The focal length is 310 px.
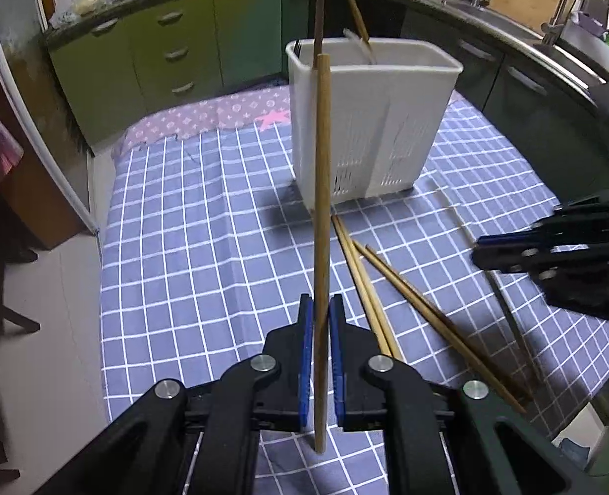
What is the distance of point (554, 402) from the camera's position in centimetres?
19.6

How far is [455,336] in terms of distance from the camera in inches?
9.44

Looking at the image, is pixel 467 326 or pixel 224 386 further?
pixel 467 326

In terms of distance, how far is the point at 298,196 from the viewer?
32.8 cm

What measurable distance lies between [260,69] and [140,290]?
5.901 feet

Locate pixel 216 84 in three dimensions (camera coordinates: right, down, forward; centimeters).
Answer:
(-53.3, -95.6, 157.5)

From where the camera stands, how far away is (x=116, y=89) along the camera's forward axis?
4.027 feet

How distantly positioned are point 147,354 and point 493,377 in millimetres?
307

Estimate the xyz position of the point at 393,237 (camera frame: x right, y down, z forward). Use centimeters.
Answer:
(8.9, -1.0, 30.0)

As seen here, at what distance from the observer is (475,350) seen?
234 millimetres

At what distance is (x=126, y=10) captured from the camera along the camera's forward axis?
0.913 metres

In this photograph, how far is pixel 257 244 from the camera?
295mm

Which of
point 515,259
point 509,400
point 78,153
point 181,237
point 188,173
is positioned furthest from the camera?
point 78,153

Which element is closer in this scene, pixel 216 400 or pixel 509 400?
pixel 216 400

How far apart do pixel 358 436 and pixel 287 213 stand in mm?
223

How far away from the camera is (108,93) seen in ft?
3.986

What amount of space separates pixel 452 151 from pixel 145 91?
1.618m

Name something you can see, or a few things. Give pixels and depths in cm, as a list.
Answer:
- sink (509, 26): 68.1 cm
- white utensil holder (371, 128): 23.8 cm
- table (203, 222): 30.9 cm
- wooden chopstick (322, 182): 11.5 cm
